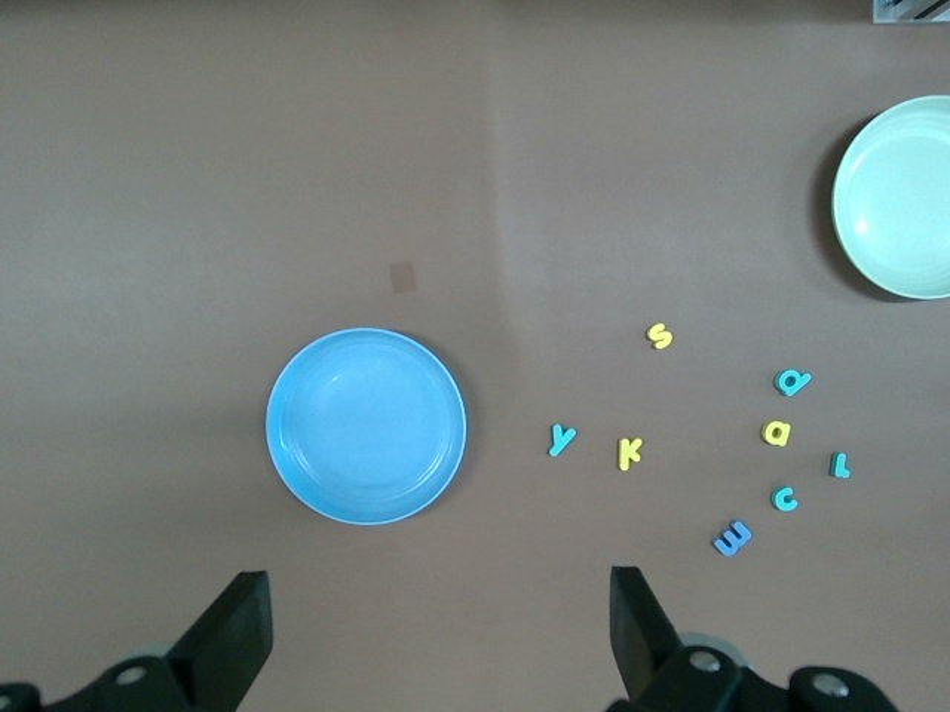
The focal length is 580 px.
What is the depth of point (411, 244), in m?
0.58
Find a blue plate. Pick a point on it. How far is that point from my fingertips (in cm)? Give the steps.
Where the fingertips would meet: pixel (443, 579), depth ≈ 16.4 cm
Blue plate: pixel (364, 408), depth ≈ 58.6 cm
Forward = object depth - fingertip depth = 58.6 - 16.4 = 42.2 cm
Right of the fingertips ≈ -10.7 cm
Down from the fingertips ≈ -1.5 cm
Total distance = sqrt(forward^2 + right^2 + down^2) = sqrt(42.2^2 + (-10.7)^2 + (-1.5)^2) = 43.6 cm
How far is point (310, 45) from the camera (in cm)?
56.5
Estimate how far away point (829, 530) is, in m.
0.61
